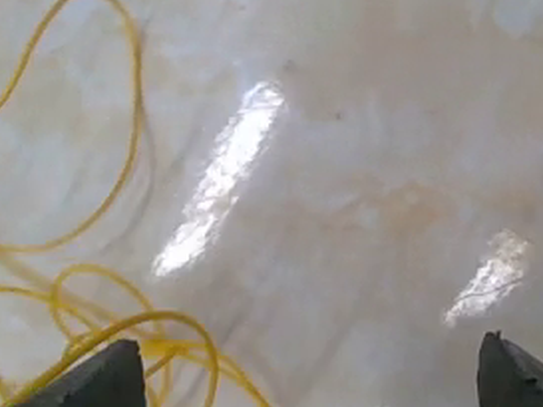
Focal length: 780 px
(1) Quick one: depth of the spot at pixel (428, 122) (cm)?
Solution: 23.4
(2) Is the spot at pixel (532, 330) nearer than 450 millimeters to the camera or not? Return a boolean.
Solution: true
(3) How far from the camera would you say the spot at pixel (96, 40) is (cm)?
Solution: 28.4
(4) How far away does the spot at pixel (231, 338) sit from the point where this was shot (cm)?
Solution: 25.1
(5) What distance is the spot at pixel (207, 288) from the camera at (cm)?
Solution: 25.6
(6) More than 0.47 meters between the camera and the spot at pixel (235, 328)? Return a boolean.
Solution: false
